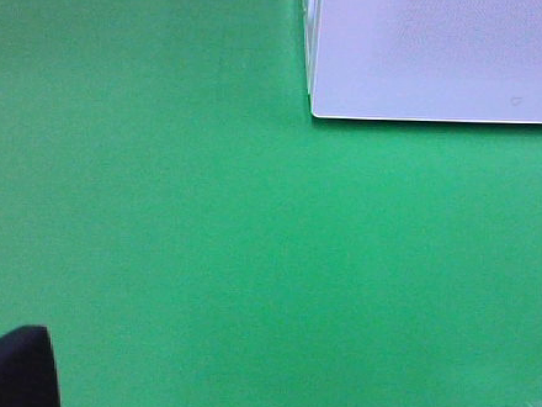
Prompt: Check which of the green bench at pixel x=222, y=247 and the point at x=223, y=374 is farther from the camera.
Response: Out of the green bench at pixel x=222, y=247 and the point at x=223, y=374, the one further from the camera is the green bench at pixel x=222, y=247.

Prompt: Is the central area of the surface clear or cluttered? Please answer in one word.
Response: Clear

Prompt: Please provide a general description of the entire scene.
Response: The photo shows a plain green surface that fills most of the view. A pale, whitish-lavender object with straight edges and a rounded corner is partly visible at the upper right. A dark shape, probably part of the gripper, appears at the lower left edge.

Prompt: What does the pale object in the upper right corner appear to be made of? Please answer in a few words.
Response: Plastic or painted metal

